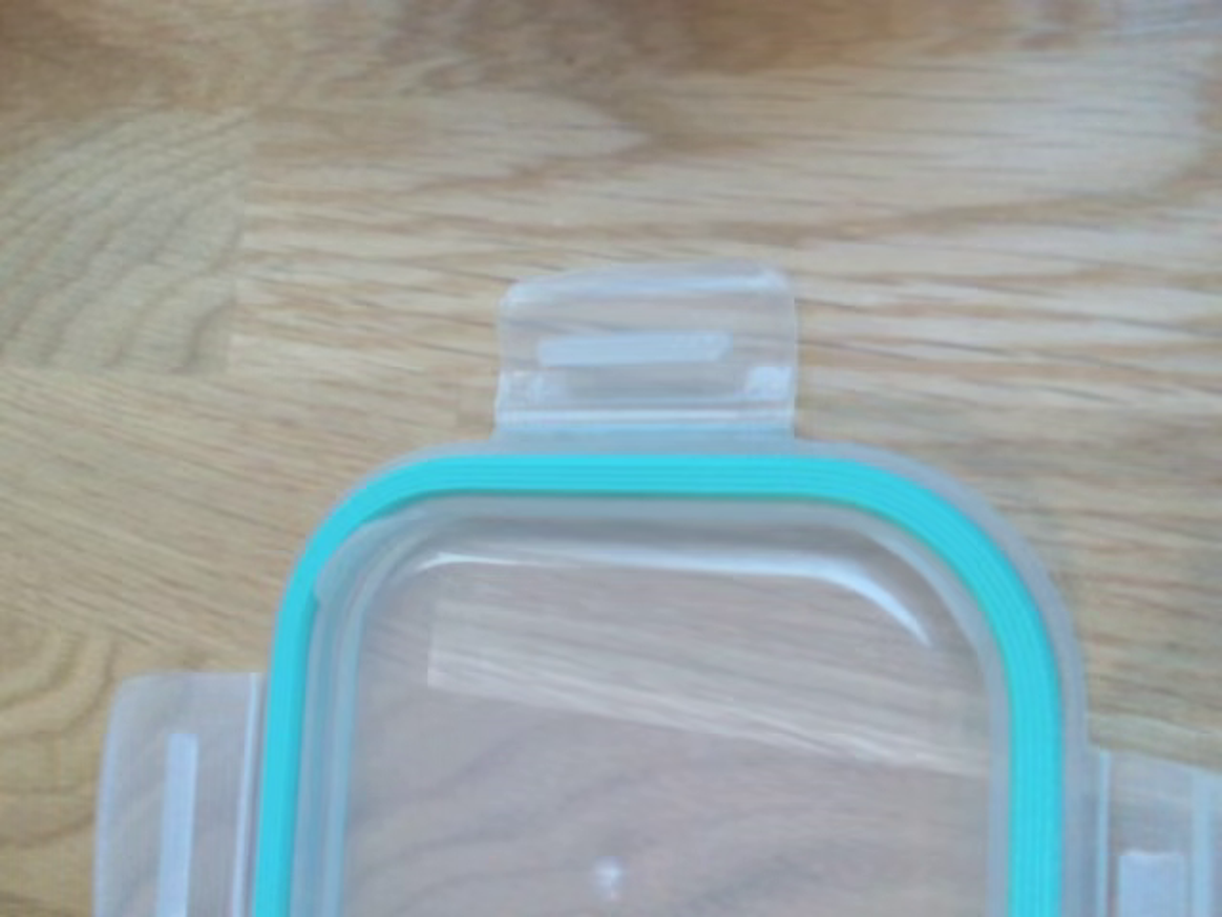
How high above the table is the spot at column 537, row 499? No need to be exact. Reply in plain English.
Relative to the table, the height of the spot at column 537, row 499 is 0 inches.
